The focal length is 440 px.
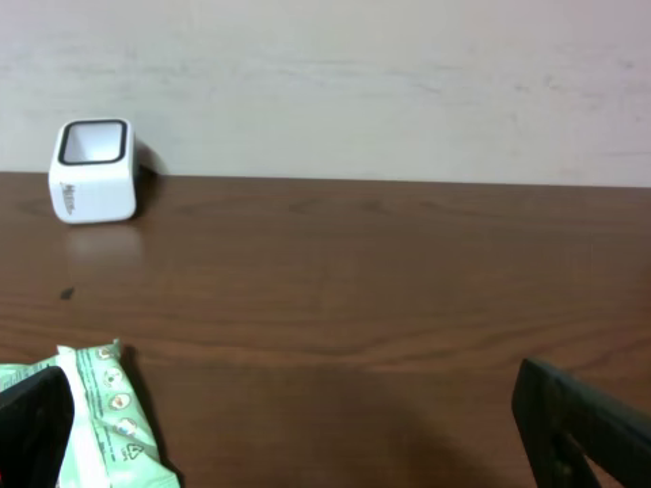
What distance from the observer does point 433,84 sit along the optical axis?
0.565 meters

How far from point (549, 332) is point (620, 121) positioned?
0.389 m

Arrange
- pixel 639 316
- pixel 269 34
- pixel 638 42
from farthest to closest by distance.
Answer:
pixel 638 42, pixel 269 34, pixel 639 316

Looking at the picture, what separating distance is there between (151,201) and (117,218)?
61 millimetres

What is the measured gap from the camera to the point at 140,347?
12.61 inches

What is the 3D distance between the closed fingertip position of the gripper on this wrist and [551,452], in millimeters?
53

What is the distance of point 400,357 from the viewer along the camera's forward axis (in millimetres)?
334

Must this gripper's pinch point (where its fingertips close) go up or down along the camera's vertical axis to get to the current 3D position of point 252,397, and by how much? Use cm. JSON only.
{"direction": "down", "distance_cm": 6.8}

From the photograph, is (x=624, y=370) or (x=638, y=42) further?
(x=638, y=42)

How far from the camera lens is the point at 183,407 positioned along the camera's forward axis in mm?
279

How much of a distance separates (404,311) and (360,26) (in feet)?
1.137

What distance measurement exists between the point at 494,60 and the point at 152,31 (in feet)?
1.367

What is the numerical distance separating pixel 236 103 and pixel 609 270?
0.457 meters

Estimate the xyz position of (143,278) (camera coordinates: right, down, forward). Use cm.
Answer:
(-16.9, 3.2, 39.4)

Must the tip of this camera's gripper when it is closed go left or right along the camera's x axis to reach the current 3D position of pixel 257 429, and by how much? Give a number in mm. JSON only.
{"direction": "left", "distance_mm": 34}

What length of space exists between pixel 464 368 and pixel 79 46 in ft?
1.813

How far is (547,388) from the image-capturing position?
0.089m

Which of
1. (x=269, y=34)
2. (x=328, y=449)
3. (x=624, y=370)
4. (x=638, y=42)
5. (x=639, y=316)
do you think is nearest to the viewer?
(x=328, y=449)

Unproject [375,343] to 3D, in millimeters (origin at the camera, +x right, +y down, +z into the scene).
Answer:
(37, 77, 345)

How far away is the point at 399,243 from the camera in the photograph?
47.9 centimetres

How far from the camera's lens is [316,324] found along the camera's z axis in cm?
35.8

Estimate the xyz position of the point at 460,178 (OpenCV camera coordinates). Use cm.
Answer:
(18.7, -9.2, 63.5)

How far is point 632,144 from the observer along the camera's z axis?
0.625 m

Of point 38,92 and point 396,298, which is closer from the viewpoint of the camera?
point 396,298

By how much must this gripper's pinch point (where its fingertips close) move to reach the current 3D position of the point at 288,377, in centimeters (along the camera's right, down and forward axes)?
(-1.8, 5.9, 21.3)

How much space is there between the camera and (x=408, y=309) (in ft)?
1.254

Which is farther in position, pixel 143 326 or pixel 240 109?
pixel 240 109
